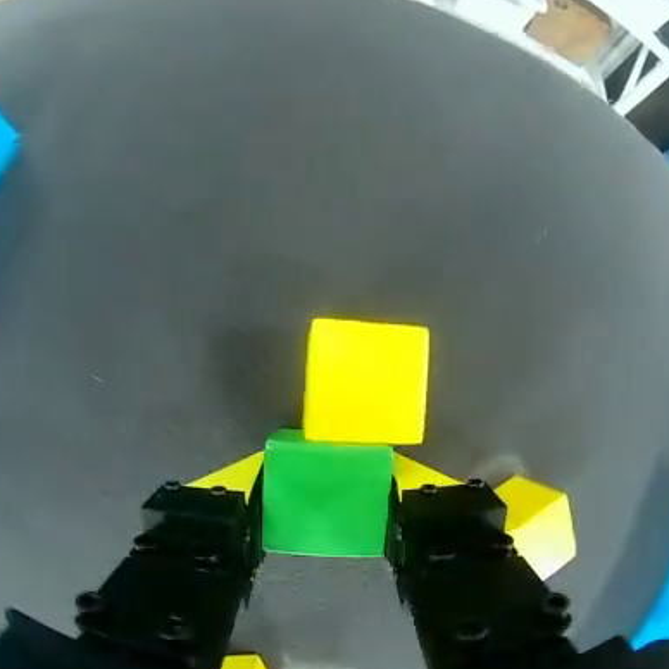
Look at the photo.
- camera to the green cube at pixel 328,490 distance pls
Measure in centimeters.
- 8.2 centimeters, roughly.
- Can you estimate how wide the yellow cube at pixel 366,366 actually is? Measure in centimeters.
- That'd be about 2.9 centimeters.
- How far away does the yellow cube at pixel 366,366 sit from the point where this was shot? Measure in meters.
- Its depth is about 0.086 meters.
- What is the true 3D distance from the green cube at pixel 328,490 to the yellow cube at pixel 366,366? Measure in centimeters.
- Straight line: 3.2 centimeters.
